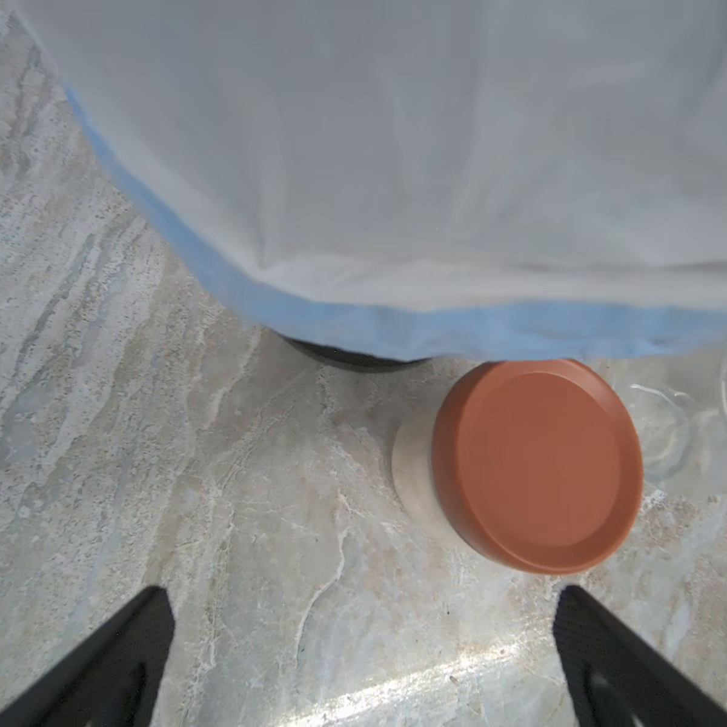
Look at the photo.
(1) how far is the lid @ (537, 445) off the gripper centerline, left or right, in millimeters?
Solution: right 69 mm
(2) I need the approach-axis distance from the fingertips to the lid @ (537, 445). Give it in millimeters.
Solution: 70 mm
